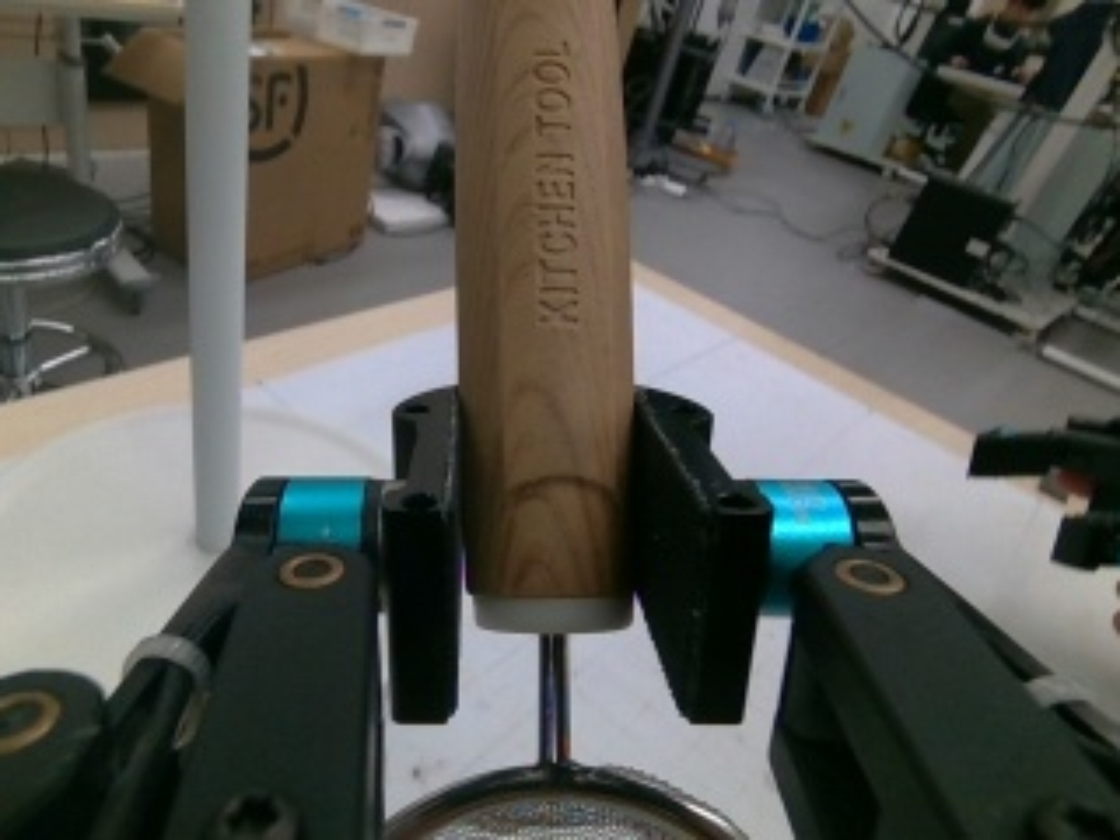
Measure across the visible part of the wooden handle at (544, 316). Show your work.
Actual size: about 2.0 cm
Endpoints: (461, 318), (629, 314)
Size in pixels = sqrt((629 - 461)^2 + (318 - 314)^2) = 168 px
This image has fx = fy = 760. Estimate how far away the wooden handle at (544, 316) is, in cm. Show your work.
Depth = focal length * actual size / size in pixels = 760 * 2.0 / 168 = 9.0 cm
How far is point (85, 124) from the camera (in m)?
1.807
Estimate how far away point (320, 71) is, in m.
1.808
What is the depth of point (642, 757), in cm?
30.7
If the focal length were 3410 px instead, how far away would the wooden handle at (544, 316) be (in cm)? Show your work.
Depth = focal length * actual size / size in pixels = 3410 * 2.0 / 168 = 40.6 cm
